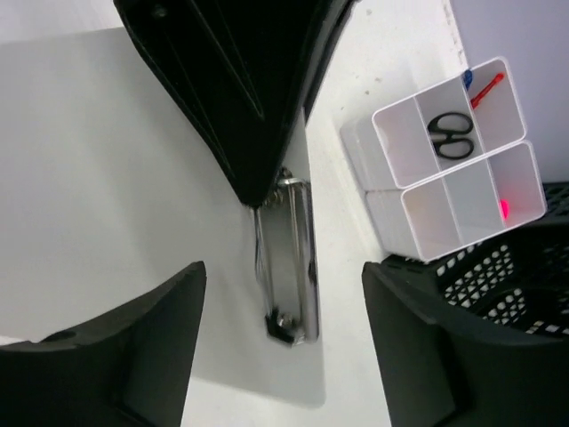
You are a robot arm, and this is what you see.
Operator: If this photo were printed across a two-page spread, which page would the white compartment bins @ x=392, y=222 be on, right or left?
(a) left
(b) right
Robot: b
Operator: To push the red pen @ x=488, y=88 away from the gripper, which side of it should your hand go on, left or right, as seen from the camera?
(a) left
(b) right
Robot: a
